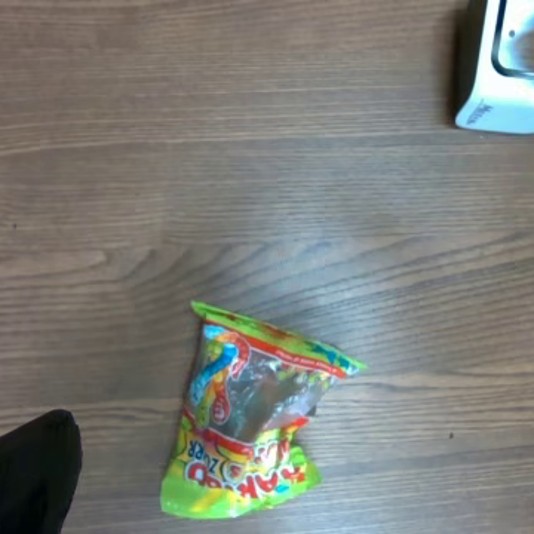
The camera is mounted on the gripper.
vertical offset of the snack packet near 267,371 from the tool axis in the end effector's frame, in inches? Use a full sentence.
For the arm to point straight at the snack packet near 267,371, its up/down shift in gripper coordinates is 6.3 in down.

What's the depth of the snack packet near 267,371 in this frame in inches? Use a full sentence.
From the viewpoint of this photo, the snack packet near 267,371 is 14.5 in away.

